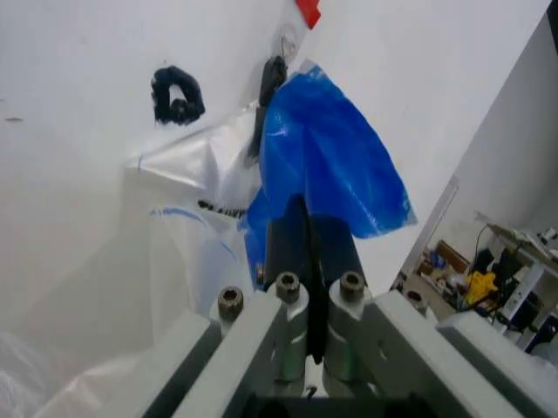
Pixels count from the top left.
[request] What's the range from the camera to the surface at [527, 180]? (in inches)
[reply] 161.1in
[request] The surface at [23, 108] is how far from the surface at [233, 96]? (in inches)
[reply] 8.3in
[request] Determine whether the surface at [233, 96] is positioned at a distance of less than 9in from the camera.
[reply] no
[request] How far away from the viewer does the surface at [23, 108] sit? (in inches)
[reply] 10.5in
